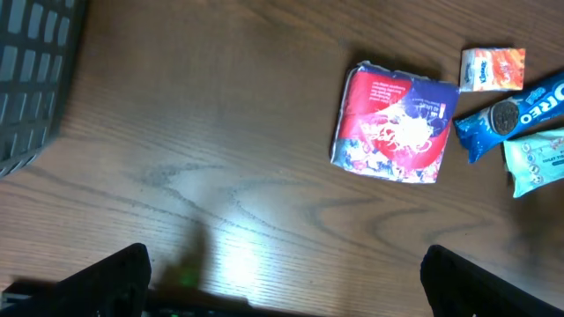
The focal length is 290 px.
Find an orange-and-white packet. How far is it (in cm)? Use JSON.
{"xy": [492, 71], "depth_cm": 35.6}
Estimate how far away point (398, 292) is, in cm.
44.4
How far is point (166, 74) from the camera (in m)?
0.34
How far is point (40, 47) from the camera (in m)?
0.24
